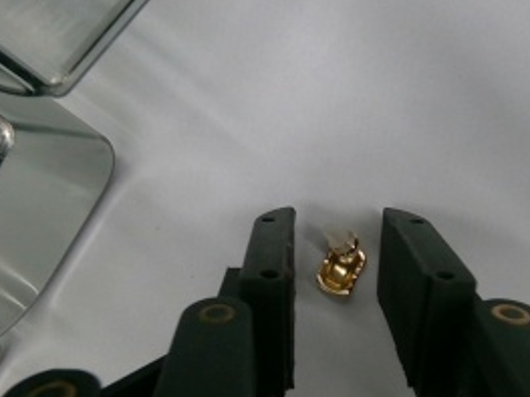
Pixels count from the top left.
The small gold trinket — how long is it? 16 millimeters
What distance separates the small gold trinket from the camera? 108 millimeters
